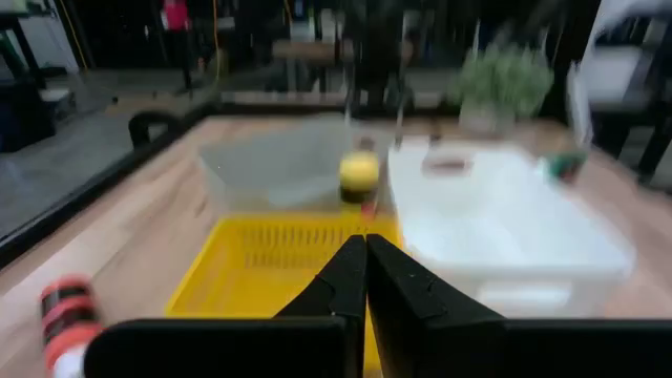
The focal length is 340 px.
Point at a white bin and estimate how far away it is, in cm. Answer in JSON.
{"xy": [530, 255], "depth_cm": 32.1}
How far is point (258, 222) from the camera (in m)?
0.29
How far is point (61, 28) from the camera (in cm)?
400.9
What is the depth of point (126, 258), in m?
0.34
